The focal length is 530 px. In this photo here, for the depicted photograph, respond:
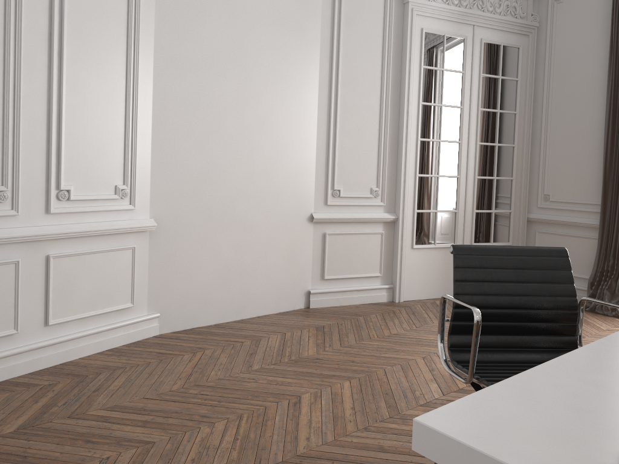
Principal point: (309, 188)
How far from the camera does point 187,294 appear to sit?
3854 mm

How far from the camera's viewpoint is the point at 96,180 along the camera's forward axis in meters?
3.29

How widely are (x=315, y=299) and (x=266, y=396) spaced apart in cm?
182

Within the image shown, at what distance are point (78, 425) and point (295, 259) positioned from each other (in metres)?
2.32

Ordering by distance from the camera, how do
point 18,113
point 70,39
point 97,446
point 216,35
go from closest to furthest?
point 97,446 → point 18,113 → point 70,39 → point 216,35

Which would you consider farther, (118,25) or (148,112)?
(148,112)

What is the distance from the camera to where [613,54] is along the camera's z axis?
4865mm

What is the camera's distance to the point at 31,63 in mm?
2921

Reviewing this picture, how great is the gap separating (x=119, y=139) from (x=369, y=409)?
86.7 inches

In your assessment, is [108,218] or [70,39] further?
[108,218]

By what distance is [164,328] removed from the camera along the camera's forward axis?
12.3ft

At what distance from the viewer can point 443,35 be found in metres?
4.99

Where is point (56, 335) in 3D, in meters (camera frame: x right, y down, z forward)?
(-1.48, 0.86, 3.13)

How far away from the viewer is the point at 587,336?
406 cm

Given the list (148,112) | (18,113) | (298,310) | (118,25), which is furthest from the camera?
(298,310)

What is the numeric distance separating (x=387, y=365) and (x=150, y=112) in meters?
2.26

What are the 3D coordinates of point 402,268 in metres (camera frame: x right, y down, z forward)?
(0.85, 0.73, 4.90)

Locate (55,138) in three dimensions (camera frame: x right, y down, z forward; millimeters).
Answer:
(-1451, -289, 3049)

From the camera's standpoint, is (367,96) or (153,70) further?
(367,96)

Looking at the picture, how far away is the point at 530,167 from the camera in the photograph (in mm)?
5581

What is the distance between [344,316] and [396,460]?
7.02 ft

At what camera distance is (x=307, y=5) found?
4.42m

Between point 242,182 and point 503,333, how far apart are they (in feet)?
8.15
